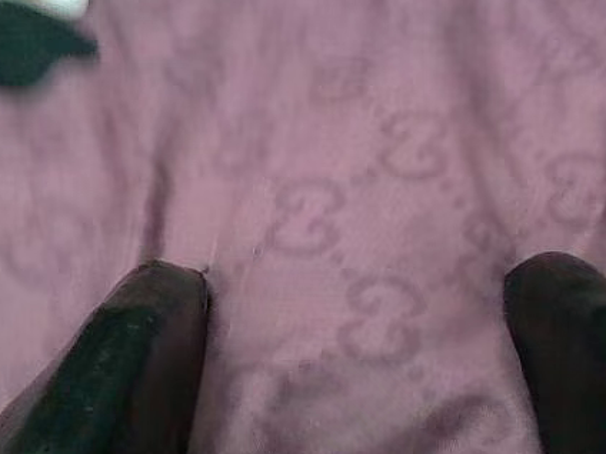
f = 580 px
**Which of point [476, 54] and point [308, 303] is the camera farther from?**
Point [476, 54]

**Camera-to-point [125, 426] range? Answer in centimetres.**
About 6.2 centimetres

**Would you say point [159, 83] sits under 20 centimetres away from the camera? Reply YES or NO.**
YES

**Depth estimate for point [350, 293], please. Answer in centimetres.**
About 10.0 centimetres

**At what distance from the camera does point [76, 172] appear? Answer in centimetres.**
About 11.3 centimetres

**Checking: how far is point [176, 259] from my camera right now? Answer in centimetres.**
About 10.6 centimetres

